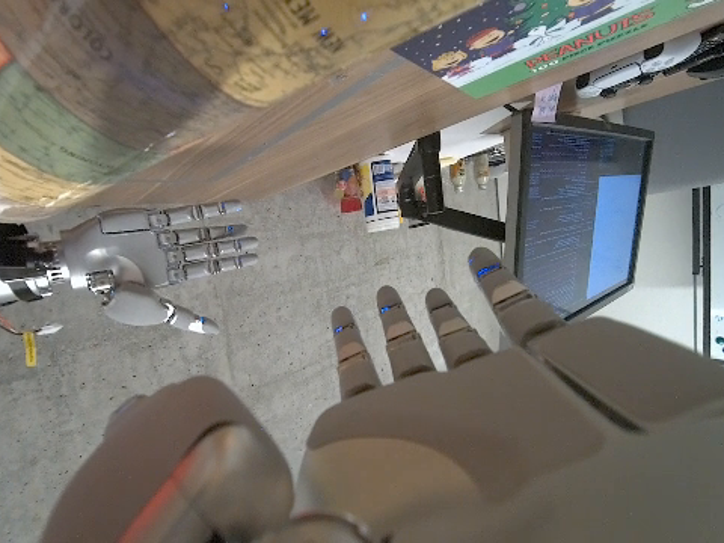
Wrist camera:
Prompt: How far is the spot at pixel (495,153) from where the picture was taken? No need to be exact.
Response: 154 cm

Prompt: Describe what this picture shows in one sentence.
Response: A close-up grey robotic hand reaches out with another robotic hand to the left, near a wooden surface with a Peanuts puzzle box, a game controller and a monitor, above a speckled grey floor.

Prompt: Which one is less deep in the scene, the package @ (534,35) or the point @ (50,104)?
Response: the point @ (50,104)

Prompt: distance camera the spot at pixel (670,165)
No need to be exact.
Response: 125 cm

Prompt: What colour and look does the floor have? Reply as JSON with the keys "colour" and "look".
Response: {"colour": "grey", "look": "speckled, like concrete"}

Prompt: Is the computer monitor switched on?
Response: Yes, it's on.

